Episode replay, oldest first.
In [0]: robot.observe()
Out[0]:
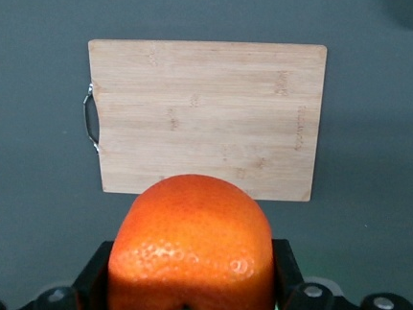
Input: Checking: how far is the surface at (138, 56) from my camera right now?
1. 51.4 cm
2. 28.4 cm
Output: 1
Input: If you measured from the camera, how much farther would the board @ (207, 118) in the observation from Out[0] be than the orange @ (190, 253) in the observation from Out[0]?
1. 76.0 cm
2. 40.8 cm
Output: 2
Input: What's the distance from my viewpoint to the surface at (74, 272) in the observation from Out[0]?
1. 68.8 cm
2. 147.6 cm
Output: 1
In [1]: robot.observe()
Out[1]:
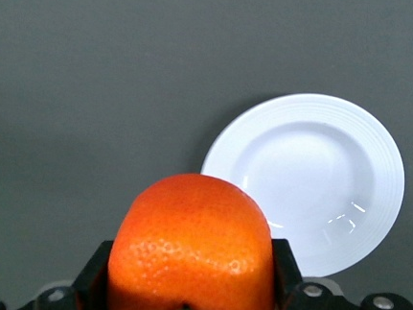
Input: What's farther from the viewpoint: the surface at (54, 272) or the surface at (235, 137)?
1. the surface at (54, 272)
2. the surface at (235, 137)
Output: 1
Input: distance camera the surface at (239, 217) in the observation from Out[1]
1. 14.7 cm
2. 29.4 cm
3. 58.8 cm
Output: 1
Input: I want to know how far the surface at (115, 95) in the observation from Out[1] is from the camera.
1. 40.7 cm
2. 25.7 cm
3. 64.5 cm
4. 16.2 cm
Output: 1
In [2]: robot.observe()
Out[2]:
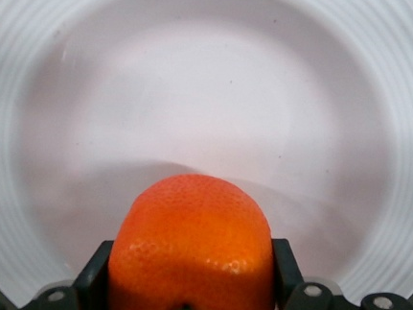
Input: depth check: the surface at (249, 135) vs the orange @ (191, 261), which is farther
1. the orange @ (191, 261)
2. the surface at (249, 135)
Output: 2
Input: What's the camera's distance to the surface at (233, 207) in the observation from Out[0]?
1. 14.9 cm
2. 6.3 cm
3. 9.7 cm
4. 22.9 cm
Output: 1
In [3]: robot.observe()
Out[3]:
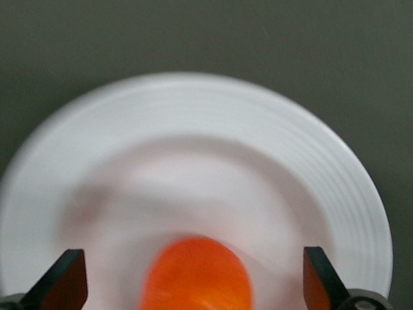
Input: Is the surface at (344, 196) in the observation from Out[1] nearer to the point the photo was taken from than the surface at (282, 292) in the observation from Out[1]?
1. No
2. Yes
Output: 1
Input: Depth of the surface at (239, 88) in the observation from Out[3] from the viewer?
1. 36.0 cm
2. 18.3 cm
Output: 2
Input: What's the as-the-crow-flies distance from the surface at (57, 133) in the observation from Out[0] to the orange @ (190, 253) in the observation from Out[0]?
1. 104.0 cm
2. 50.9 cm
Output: 2
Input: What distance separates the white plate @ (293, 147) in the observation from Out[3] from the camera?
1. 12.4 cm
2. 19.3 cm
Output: 2
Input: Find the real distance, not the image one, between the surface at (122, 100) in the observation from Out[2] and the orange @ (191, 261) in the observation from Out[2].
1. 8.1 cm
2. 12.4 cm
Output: 1
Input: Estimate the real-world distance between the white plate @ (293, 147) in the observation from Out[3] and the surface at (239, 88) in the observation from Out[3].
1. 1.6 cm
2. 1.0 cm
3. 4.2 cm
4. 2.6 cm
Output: 3
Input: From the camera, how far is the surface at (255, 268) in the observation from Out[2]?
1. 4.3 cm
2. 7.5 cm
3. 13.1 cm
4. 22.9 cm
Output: 3
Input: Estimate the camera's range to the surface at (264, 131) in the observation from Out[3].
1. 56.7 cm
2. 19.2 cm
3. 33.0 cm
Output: 2
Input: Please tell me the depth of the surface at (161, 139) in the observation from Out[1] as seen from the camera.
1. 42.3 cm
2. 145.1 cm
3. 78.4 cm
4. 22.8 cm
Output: 1
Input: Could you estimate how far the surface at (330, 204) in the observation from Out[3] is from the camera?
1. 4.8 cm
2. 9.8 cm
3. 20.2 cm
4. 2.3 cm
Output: 3
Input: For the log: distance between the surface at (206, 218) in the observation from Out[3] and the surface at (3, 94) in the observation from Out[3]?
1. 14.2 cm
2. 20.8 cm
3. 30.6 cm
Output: 1
